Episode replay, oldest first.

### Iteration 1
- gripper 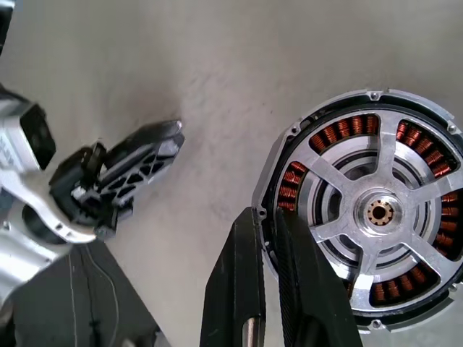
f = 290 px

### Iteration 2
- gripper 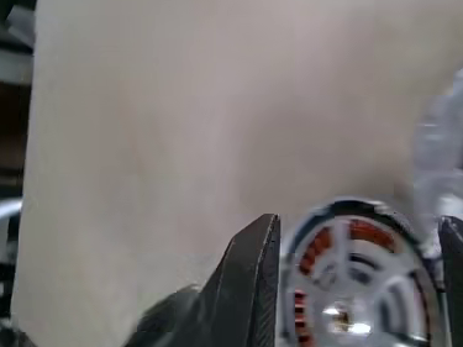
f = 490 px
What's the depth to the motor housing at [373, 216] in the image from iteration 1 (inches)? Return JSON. {"result_in": 3.7}
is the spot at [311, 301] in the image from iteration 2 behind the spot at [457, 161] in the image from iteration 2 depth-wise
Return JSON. {"result": true}
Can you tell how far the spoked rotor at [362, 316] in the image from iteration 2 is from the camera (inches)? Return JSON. {"result_in": 6.4}
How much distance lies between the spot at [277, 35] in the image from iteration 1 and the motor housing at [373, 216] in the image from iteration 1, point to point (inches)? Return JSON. {"result_in": 5.5}
